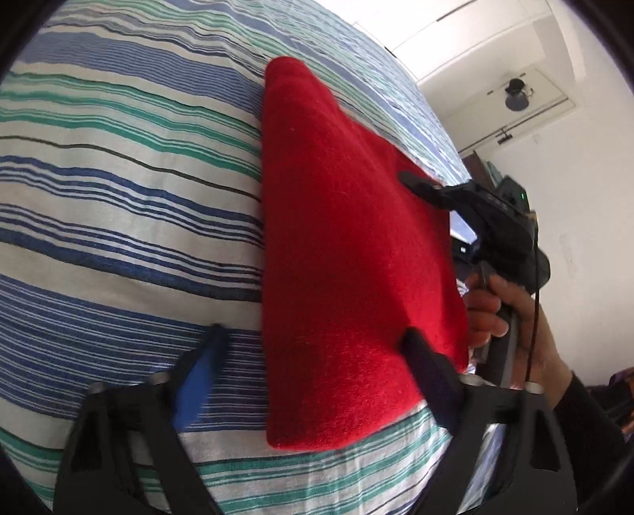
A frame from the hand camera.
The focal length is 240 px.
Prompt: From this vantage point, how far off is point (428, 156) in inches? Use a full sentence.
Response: Measured from the camera, point (428, 156) is 17.4 in away.

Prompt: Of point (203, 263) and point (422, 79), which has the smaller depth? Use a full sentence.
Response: Of point (203, 263) and point (422, 79), nearest the camera position is point (203, 263).

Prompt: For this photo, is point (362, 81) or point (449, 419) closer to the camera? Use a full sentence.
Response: In this photo, of point (362, 81) and point (449, 419), the one closer to the camera is point (449, 419).

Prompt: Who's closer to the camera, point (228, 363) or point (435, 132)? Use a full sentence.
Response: Between point (228, 363) and point (435, 132), the one more in the foreground is point (228, 363).

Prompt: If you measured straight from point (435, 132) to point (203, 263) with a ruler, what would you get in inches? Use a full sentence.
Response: Taking depth into account, point (435, 132) and point (203, 263) are 34.8 in apart.

